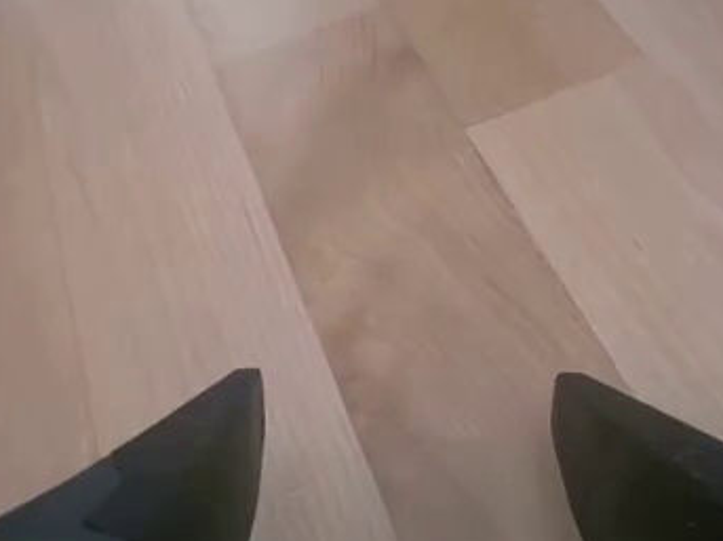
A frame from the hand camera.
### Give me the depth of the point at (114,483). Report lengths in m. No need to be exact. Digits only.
0.07

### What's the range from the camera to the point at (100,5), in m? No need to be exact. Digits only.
0.20

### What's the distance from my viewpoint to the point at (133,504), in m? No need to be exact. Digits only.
0.06

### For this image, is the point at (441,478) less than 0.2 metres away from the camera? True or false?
true

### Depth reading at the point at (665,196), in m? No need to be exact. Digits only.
0.14

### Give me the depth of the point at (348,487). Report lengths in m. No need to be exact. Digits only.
0.12

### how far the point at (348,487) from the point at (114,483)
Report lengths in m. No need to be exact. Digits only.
0.06

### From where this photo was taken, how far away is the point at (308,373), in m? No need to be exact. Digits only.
0.13

